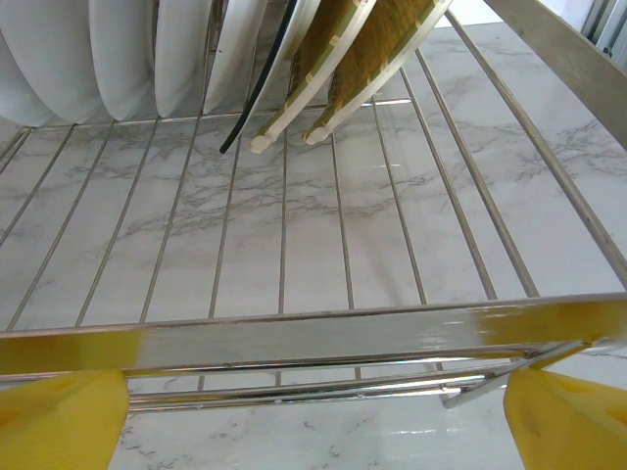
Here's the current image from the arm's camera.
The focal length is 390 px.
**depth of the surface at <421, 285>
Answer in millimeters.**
196

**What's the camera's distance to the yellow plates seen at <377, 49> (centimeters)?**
19.6

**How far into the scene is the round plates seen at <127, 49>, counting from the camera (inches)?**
8.6

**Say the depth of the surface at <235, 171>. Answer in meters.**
0.267

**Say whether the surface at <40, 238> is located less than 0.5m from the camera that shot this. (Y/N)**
Y

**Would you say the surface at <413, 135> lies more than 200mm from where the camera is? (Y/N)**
Y

